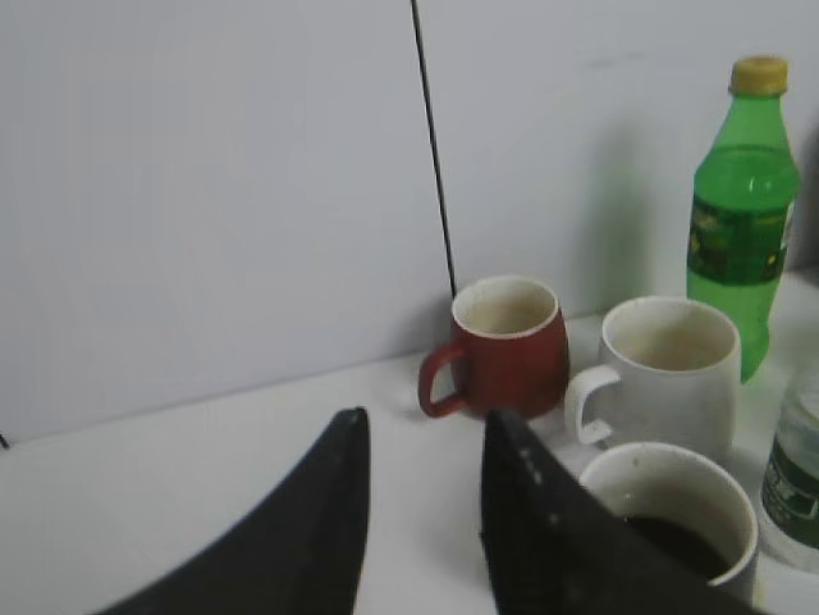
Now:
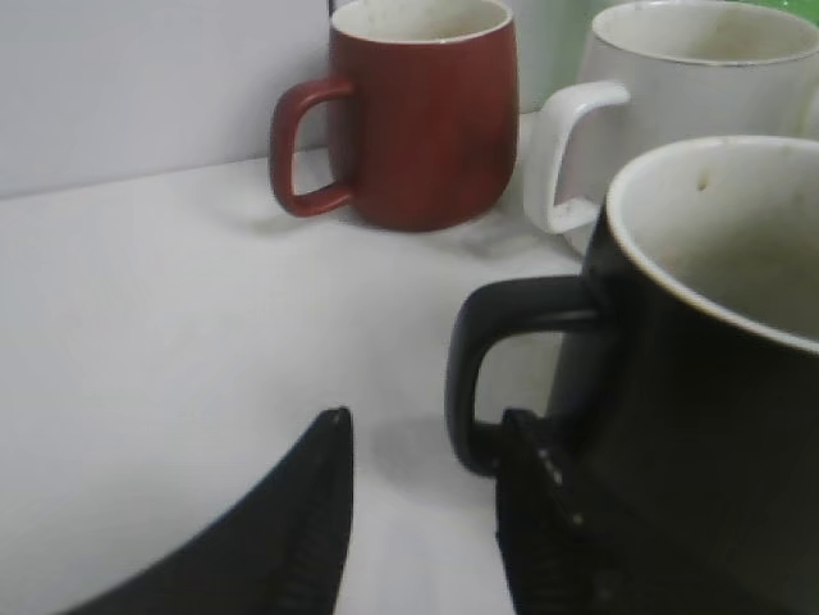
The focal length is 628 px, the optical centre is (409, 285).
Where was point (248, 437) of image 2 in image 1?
[413, 565]
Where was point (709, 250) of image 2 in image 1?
[646, 491]
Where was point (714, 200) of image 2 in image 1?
[644, 470]
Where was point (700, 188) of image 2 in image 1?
[634, 464]
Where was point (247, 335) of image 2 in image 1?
[408, 498]
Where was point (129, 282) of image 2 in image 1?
hidden
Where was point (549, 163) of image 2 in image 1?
[575, 413]
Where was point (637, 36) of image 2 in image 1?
[638, 317]
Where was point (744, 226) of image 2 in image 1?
[661, 482]
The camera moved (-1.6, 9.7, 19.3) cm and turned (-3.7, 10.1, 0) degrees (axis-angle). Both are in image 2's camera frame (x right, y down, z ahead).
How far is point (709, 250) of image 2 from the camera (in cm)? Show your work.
Match in image 1: (646, 491)
Lens distortion: small
Corrected for the turn = (646, 491) rotated by (3.7, -10.1, 0) degrees = (523, 438)
Disparity in y = 438 − 250 = 188 px
Pixels from centre = 438 − 285 = 153 px
Depth = (focal length × move down − pixels from centre × move ahead) ÷ disparity = (628 × 9.7 − 153 × 19.3) ÷ 188 = (6091.6 − 2952.9) ÷ 188 = 3138.7 ÷ 188 = 16.7 cm
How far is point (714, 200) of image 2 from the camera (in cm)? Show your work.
Match in image 1: (644, 470)
Lens distortion: small
Corrected for the turn = (644, 470) rotated by (3.7, -10.1, 0) degrees = (522, 419)
Disparity in y = 419 − 200 = 219 px
Pixels from centre = 419 − 285 = 134 px
Depth = (focal length × move down − pixels from centre × move ahead) ÷ disparity = (628 × 9.7 − 134 × 19.3) ÷ 219 = (6091.6 − 2586.2) ÷ 219 = 3505.4 ÷ 219 = 16.0 cm
